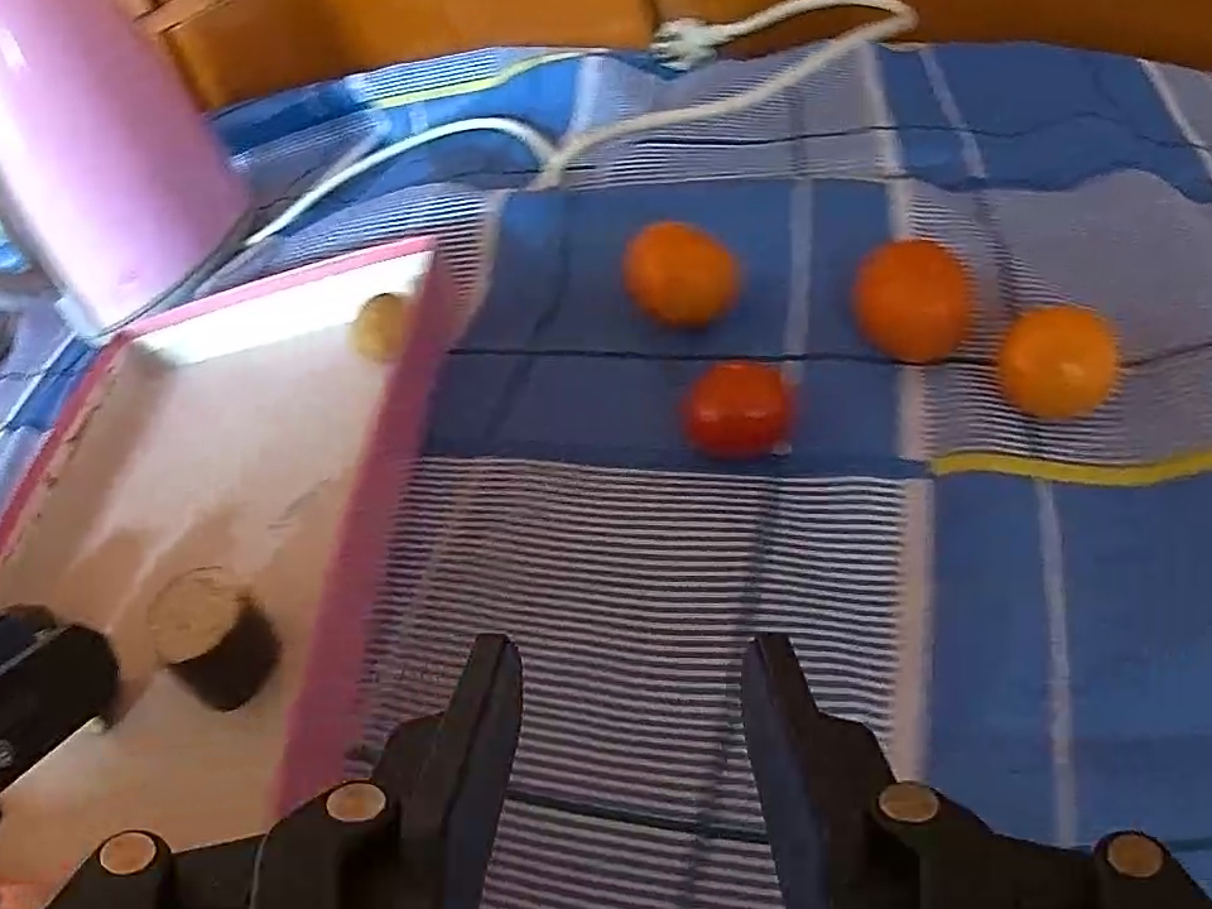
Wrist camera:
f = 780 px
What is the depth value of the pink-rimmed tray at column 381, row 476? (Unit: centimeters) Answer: approximately 22.4 centimeters
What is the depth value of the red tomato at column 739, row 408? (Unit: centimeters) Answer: approximately 21.5 centimeters
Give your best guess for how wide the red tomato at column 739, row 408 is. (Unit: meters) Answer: approximately 0.033 meters
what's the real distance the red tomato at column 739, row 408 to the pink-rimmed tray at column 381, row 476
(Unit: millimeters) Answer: approximately 107 millimeters
